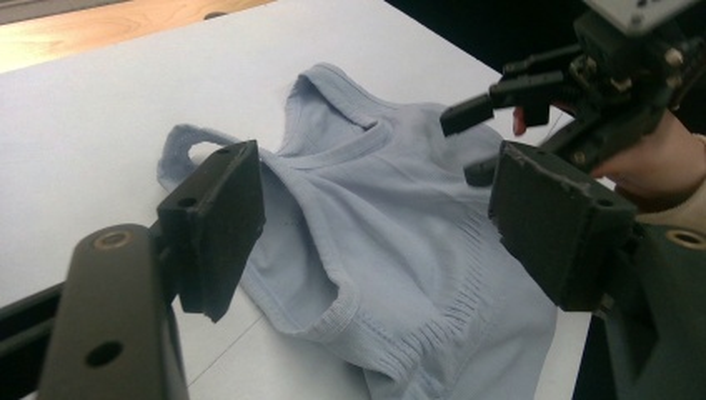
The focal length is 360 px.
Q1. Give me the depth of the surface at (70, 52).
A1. 36.1 cm

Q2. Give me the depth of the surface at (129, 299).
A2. 5.8 cm

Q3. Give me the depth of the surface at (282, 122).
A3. 35.2 cm

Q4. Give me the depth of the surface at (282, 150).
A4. 32.4 cm

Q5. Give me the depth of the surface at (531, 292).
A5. 29.0 cm

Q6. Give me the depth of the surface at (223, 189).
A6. 8.5 cm

